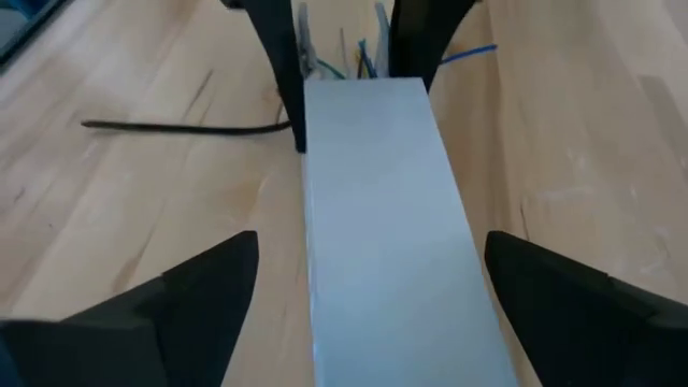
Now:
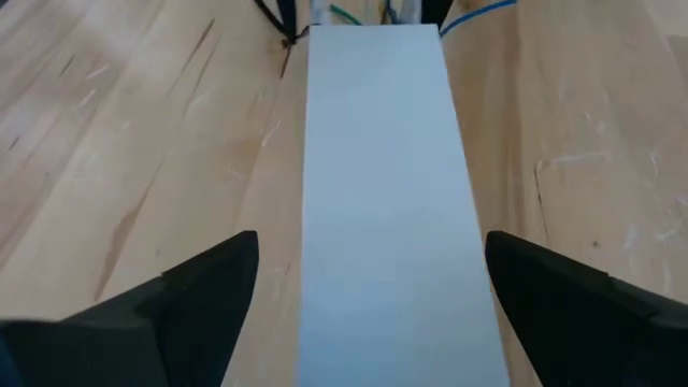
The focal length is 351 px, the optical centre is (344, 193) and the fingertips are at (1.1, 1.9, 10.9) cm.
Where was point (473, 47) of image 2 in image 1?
[457, 90]
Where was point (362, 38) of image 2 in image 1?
[354, 91]
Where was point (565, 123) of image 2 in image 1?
[548, 160]
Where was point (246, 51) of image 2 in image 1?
[244, 98]
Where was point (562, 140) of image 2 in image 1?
[545, 177]
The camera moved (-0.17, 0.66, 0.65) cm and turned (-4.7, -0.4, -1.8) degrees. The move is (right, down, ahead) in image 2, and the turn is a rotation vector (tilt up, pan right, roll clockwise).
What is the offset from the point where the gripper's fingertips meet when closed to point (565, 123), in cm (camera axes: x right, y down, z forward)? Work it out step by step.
Same point in image 1: (548, 160)
Lens distortion: small, but there's too little parallax to triangulate reliably
Estimated depth ≈ 17.7 cm
Right of the camera ≈ 11.3 cm
Down from the camera ≈ -3.6 cm
From the fingertips = (right, down, depth) - fingertips = (11.3, -3.6, 17.7) - (1.1, 1.9, 10.9) = (10.2, -5.5, 6.8) cm
Would closing now pinch that exact spot? no
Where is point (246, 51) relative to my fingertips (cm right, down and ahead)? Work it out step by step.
Same point in image 1: (244, 98)
Lens distortion: small, but there's too little parallax to triangulate reliably
Estimated depth ≈ 19.9 cm
Right of the camera = (x - centre x) · depth / focal length = (246 - 344) · 19.9 / 351 = -5.6 cm
Down from the camera = (y - centre y) · depth / focal length = (51 - 193) · 19.9 / 351 = -8.1 cm
From the fingertips = (right, down, depth) - fingertips = (-5.6, -8.1, 19.9) - (1.1, 1.9, 10.9) = (-6.7, -10.0, 9.0) cm
Would closing now pinch that exact spot? no
